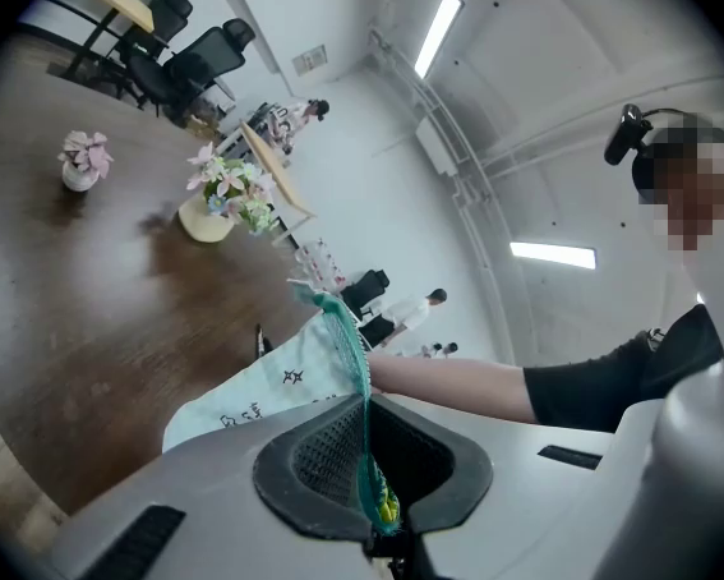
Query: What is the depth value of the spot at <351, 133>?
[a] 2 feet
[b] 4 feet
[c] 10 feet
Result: [c] 10 feet
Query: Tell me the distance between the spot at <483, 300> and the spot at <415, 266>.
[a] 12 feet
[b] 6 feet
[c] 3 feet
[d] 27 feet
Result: [b] 6 feet
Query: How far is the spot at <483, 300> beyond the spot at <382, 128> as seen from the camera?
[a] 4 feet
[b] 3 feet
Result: [b] 3 feet
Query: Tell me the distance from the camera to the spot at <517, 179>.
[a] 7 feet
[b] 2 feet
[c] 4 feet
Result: [a] 7 feet
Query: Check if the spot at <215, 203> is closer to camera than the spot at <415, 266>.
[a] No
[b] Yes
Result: [b] Yes
